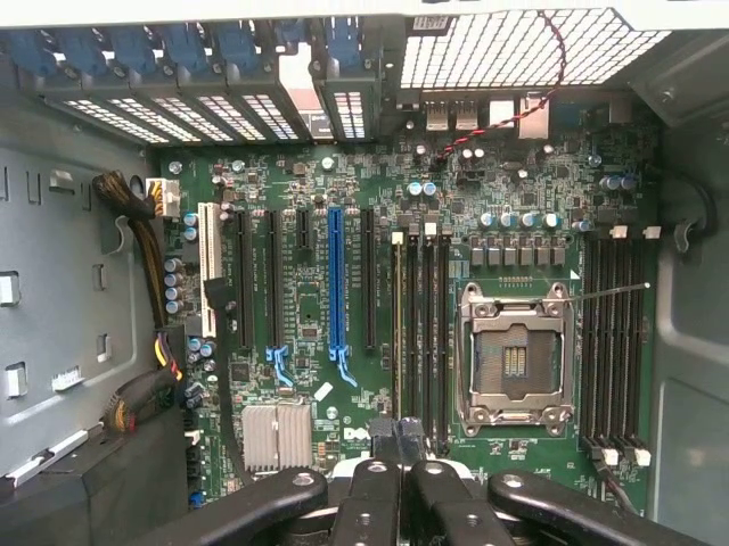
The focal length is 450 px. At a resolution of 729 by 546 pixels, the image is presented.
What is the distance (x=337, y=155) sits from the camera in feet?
0.954

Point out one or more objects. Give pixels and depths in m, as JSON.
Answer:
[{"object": "motherboard", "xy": [308, 320], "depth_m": 0.299}]

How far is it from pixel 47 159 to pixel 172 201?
83 mm

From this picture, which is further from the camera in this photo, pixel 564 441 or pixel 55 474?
pixel 564 441

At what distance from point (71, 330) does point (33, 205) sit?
62mm

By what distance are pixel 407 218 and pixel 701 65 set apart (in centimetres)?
16.0

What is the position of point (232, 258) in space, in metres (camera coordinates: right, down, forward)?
(-0.086, -0.013, 0.298)

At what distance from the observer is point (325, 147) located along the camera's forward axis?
0.953 feet

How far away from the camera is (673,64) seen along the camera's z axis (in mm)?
202

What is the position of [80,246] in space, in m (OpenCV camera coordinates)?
(-0.144, -0.017, 0.226)

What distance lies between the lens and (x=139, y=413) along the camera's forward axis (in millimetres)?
252

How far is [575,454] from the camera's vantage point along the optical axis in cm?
30.0

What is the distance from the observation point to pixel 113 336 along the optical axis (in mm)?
254

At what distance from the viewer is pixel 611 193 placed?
0.942ft

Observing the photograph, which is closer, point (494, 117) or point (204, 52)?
point (204, 52)

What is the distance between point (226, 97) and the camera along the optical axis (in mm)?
198

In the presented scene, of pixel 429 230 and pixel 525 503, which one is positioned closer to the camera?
pixel 525 503

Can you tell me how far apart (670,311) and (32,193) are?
358 mm
